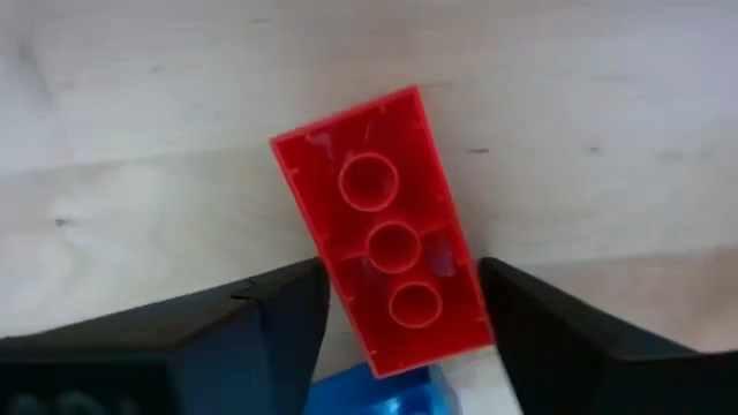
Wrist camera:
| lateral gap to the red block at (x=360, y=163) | 13 millimeters left |
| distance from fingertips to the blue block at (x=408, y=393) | 32 millimeters |
